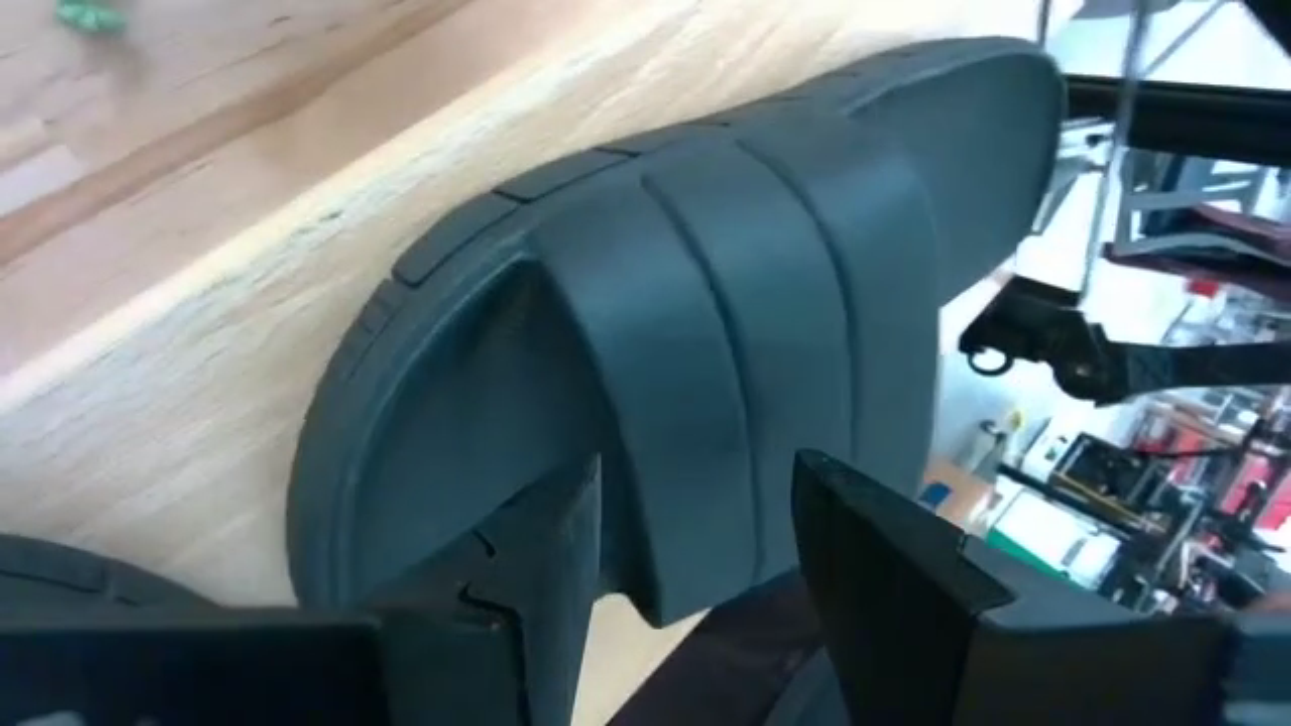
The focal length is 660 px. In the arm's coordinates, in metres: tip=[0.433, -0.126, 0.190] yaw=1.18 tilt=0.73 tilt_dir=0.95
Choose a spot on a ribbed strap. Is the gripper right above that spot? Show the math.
Ribbed strap: at (751, 384)
Going straight down, the gripper lands at: (513, 352)
Gap right in the image ≈ 0.026 m
Gap up in the image ≈ 0.003 m
Image right, in the arm's axes = (cos(yaw), sin(yaw)) = (cos(1.18), sin(1.18)) = (0.381, 0.925)
Image up, in the arm's axes = (-sin(yaw), cos(yaw)) = (-0.925, 0.381)
Move = gap right * image right + gap up * image up = 0.026 * (0.381, 0.925) + 0.003 * (-0.925, 0.381) = (0.007, 0.025) m
Goal = tip + move = (0.433, -0.126) + (0.007, 0.025) = (0.440, -0.101) m
Distance to move = sqrt(0.007^2 + 0.025^2) = 0.026 m
Lined up (within 0.02 m)? 0.026 >= 0.02, so no
